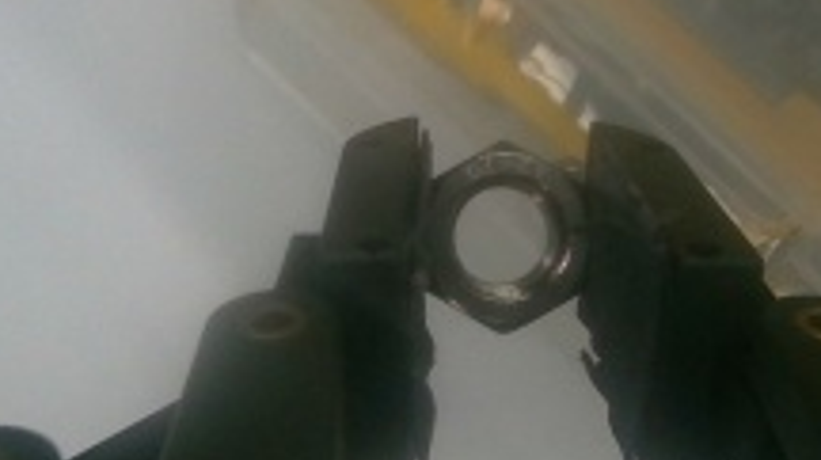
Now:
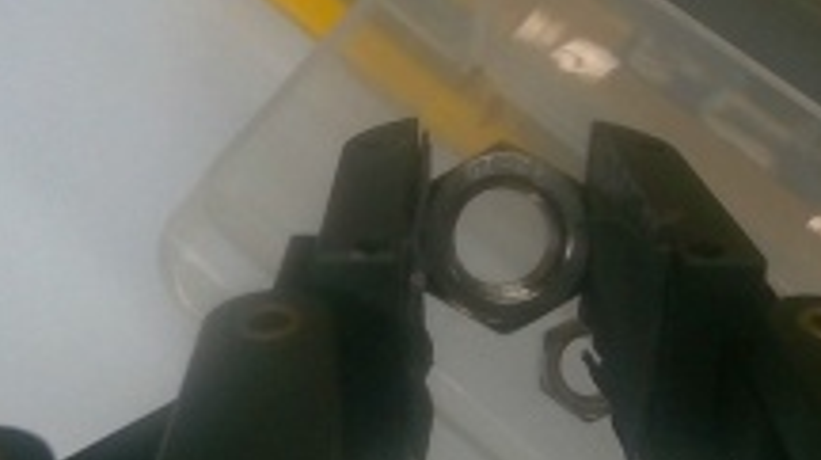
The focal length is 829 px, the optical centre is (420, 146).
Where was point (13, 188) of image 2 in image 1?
[28, 52]
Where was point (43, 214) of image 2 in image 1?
[55, 79]
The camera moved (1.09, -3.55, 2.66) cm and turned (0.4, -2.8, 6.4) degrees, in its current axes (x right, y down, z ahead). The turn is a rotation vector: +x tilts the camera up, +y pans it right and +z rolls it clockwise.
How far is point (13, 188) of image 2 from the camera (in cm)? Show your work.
In image 1: (28, 52)
Lens distortion: small
With the camera's turn undone = (28, 52) rotated by (-0.4, 2.8, -6.4) degrees = (69, 101)
Shift in y = 101 − 188 = -87 px
Pixels from centre = 101 − 146 = -45 px
Depth = (focal length × move down − pixels from centre × move ahead) / shift = (829 × (-3.55) − (-45) × 2.66) / (-87) = (-2942.95 − (-119.7)) / (-87) = -2823.25 / (-87) = 32.5 cm
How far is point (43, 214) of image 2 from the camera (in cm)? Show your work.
In image 1: (55, 79)
Lens distortion: small
With the camera's turn undone = (55, 79) rotated by (-0.4, 2.8, -6.4) degrees = (98, 124)
Shift in y = 124 − 214 = -90 px
Pixels from centre = 124 − 146 = -22 px
Depth = (focal length × move down − pixels from centre × move ahead) / shift = (829 × (-3.55) − (-22) × 2.66) / (-90) = (-2942.95 − (-58.52)) / (-90) = -2884.43 / (-90) = 32.0 cm
